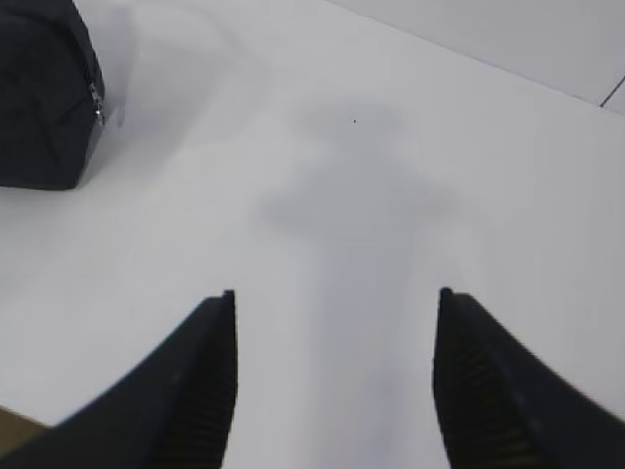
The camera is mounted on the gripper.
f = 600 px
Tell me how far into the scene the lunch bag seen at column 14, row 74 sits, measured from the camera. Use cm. 47.7 cm
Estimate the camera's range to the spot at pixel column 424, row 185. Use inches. 25.8 in
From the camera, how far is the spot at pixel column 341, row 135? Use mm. 675 mm
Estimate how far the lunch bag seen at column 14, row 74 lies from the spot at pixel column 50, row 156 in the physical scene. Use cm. 10.1 cm
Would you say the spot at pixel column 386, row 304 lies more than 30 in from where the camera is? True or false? false
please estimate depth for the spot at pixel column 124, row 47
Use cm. 69.2 cm
